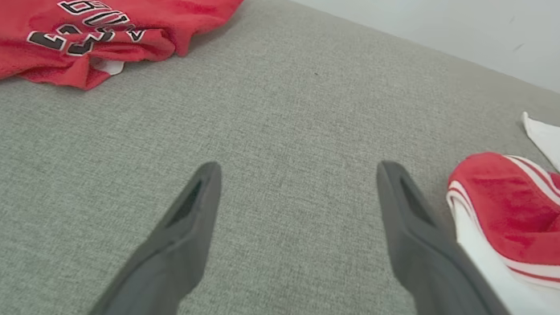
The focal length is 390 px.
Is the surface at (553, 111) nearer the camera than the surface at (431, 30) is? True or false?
true
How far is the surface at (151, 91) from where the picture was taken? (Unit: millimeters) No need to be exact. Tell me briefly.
About 234 mm from the camera.
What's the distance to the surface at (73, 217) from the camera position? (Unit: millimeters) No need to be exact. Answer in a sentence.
It's roughly 172 mm from the lens.
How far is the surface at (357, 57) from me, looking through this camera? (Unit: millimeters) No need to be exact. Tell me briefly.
Around 337 mm.
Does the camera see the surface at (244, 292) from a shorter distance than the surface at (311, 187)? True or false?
true
